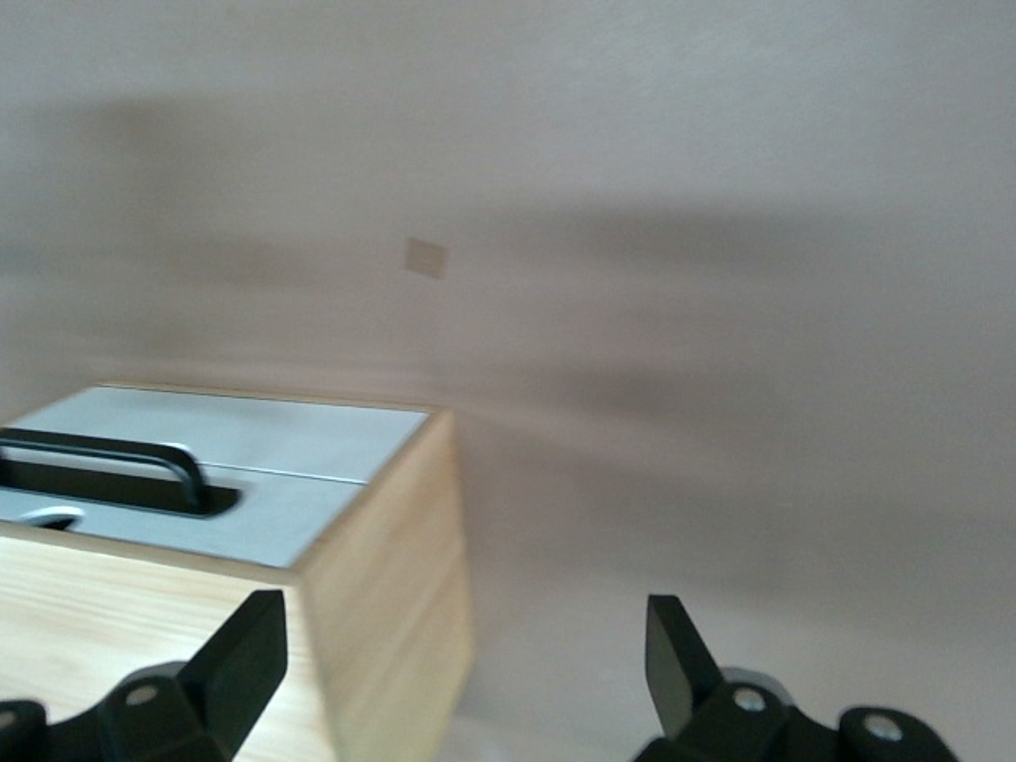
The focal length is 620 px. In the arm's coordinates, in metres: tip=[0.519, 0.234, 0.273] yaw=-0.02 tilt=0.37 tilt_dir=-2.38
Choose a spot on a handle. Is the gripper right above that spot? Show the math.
Handle: pixel (105, 445)
Spot straight below the gripper: (600, 325)
Gap right in the picture ≈ -0.274 m
Gap up in the picture ≈ -0.049 m
Picture right, in the arm's axes = (cos(yaw), sin(yaw)) = (cos(-0.02), sin(-0.02)) = (1.000, -0.020)
Picture up, in the arm's axes = (-sin(yaw), cos(yaw)) = (0.020, 1.000)
Move = gap right × picture right + gap up × picture up = -0.274 × (1.000, -0.020) + (-0.049) × (0.020, 1.000) = (-0.275, -0.044) m
New position = tip + move = (0.519, 0.234) + (-0.275, -0.044) = (0.244, 0.190) m
Length of the move = √((-0.275)² + (-0.044)²) = 0.278 m
Lined up (within 0.02 m)? 0.278 ≥ 0.02, so no
